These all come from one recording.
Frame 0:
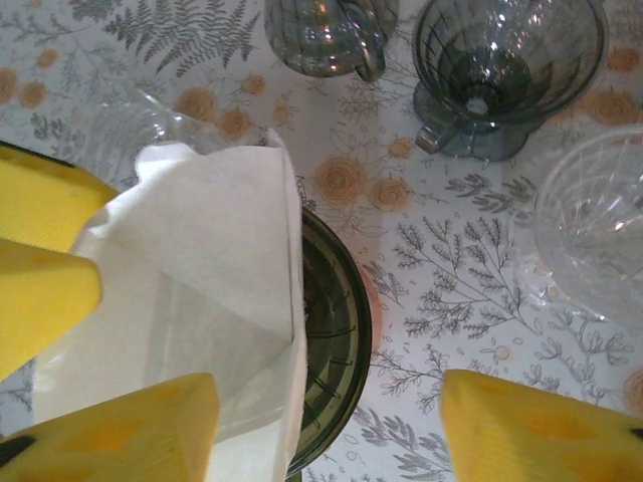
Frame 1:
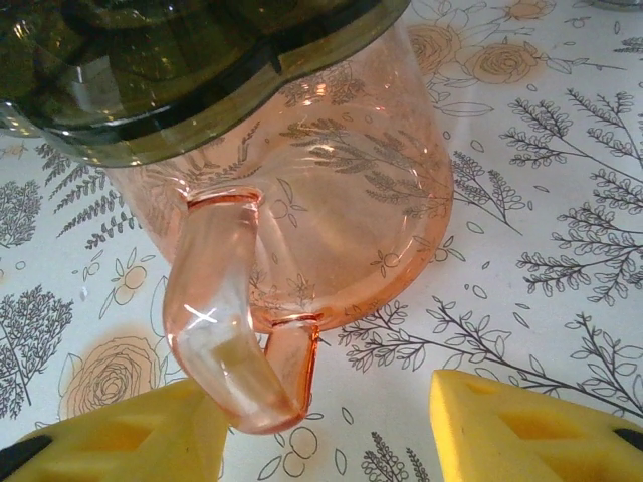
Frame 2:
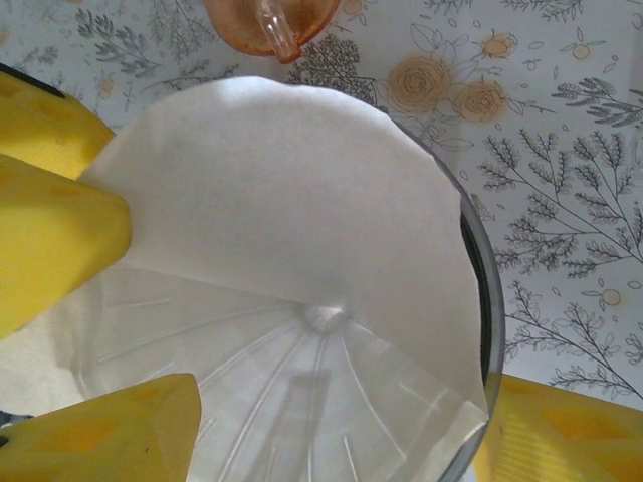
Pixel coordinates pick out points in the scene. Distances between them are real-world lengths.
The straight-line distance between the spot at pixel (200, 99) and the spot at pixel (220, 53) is 0.245 metres.
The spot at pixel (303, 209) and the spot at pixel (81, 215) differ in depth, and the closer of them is the spot at pixel (81, 215).
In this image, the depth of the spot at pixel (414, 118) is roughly 0.258 metres.
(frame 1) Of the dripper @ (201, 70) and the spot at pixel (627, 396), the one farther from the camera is the spot at pixel (627, 396).
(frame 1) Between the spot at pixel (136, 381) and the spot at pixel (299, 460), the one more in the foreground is the spot at pixel (299, 460).
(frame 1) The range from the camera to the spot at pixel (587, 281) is 0.116 metres.
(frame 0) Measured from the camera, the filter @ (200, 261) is 0.118 metres away.
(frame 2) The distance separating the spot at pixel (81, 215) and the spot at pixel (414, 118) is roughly 0.221 metres.
